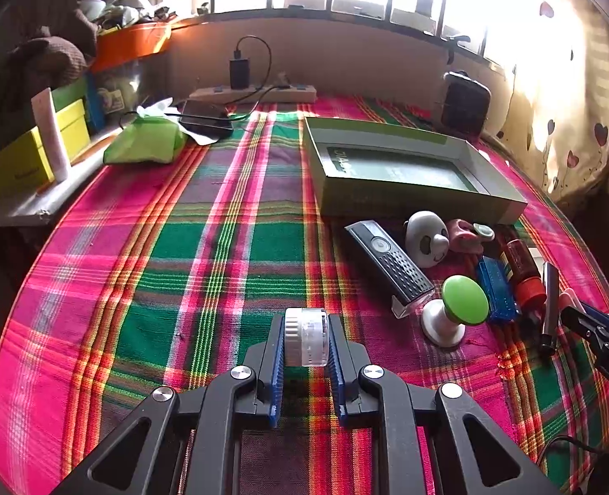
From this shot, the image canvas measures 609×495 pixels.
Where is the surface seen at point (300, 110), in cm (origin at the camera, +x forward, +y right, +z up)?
(41.1, -0.7, 24.3)

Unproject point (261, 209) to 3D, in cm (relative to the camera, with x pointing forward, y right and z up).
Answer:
(20.7, -3.5, 3.1)

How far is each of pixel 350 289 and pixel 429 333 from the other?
5.7 centimetres

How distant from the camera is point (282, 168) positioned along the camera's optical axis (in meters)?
0.26

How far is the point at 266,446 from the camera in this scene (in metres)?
0.09

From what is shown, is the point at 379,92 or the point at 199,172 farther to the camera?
the point at 379,92

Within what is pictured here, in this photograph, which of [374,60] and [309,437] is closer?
[309,437]

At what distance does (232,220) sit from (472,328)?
19.3 cm

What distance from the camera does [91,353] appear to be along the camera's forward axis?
0.11m

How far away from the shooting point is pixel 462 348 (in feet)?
0.43

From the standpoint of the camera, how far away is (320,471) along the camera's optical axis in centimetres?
8.4

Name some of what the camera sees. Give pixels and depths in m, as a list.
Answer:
- plaid cloth [137, 265]: 0.158 m
- ribbed white cap [305, 336]: 0.105 m

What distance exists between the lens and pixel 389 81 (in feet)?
1.71

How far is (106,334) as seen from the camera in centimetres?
11.9

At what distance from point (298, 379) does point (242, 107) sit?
0.46m

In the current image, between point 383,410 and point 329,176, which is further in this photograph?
point 329,176

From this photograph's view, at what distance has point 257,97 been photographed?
1.436 feet

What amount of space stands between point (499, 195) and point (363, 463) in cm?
32.4
